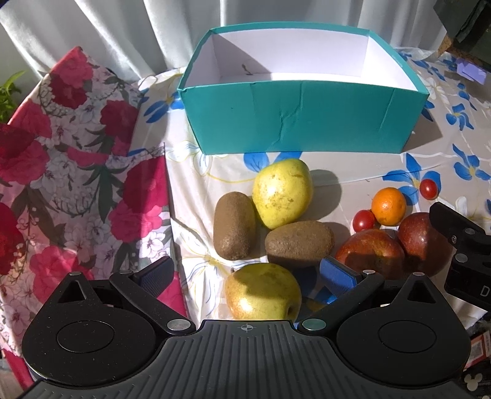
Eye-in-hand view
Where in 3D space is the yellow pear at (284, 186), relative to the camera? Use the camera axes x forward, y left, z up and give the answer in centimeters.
(20.6, -3.5, 1.5)
